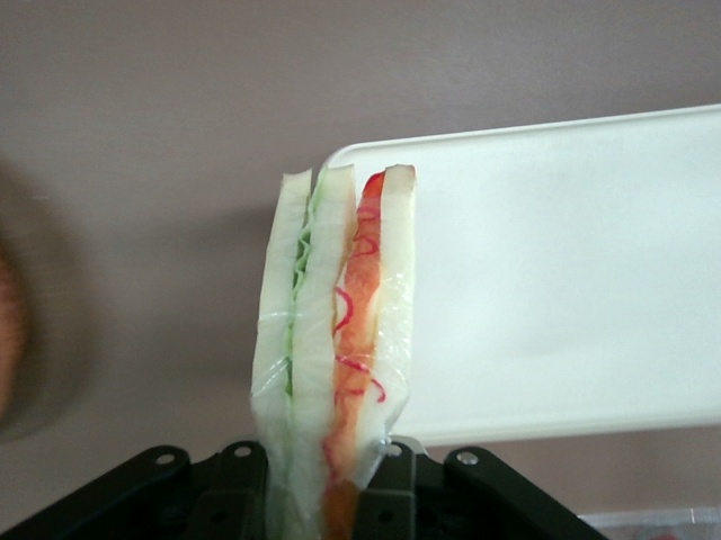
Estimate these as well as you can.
> What's the as-the-crow-flies distance from pixel (256,136) to the sandwich near (336,338)? No need to be exact.
They're about 259 mm apart.
> Compare the depth of the sandwich near (336,338) and pixel (217,323); which is closer to the camera?
Looks like the sandwich near (336,338).
> If you stretched a string from pixel (217,323) straight to pixel (279,365), how long would it be? No need to be exact.
279 mm or so.
> Farther one, pixel (256,136) or pixel (611,441)?
Pixel (611,441), it's more distant.
